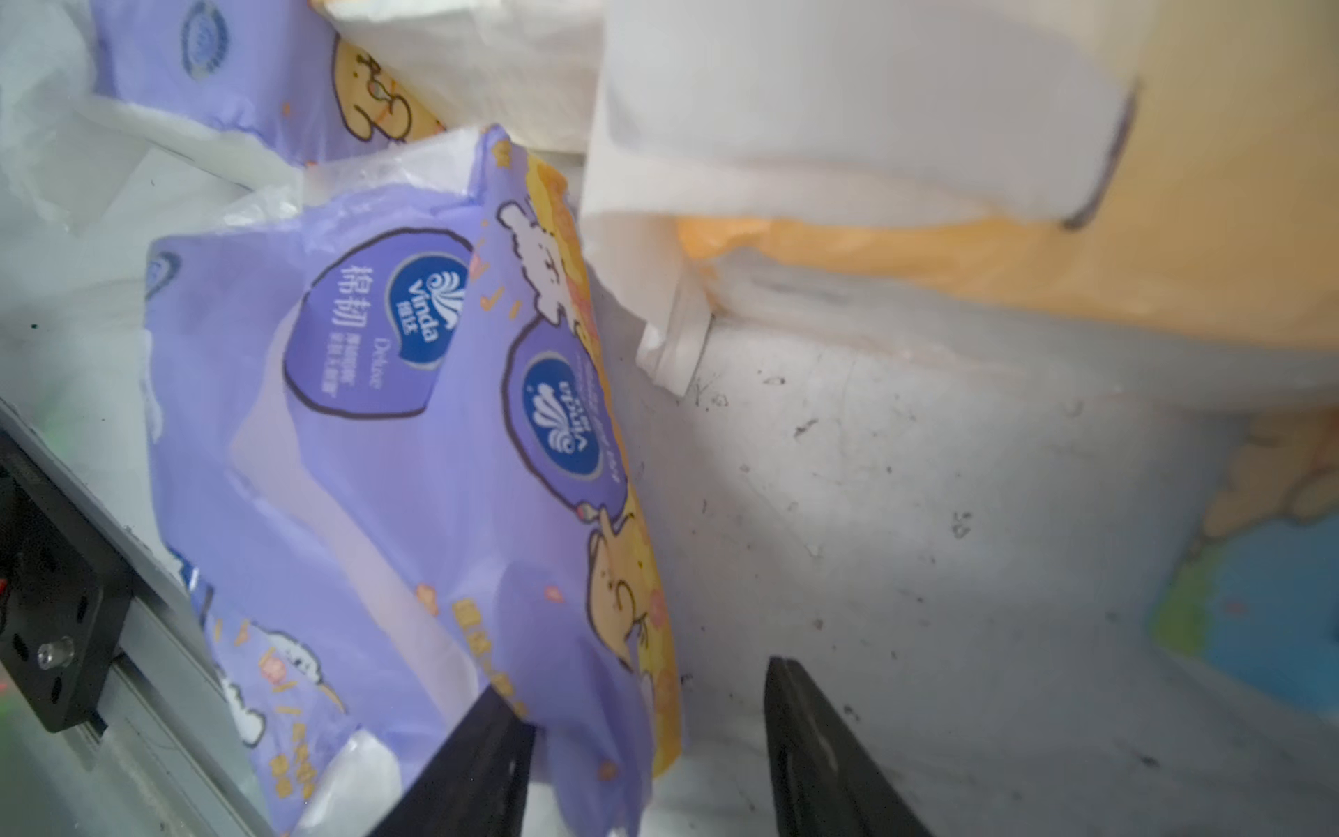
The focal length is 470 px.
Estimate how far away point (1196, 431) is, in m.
0.085
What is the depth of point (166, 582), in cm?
18.5
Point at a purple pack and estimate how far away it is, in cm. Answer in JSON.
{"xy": [405, 471], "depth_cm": 7.8}
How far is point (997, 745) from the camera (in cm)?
9.1
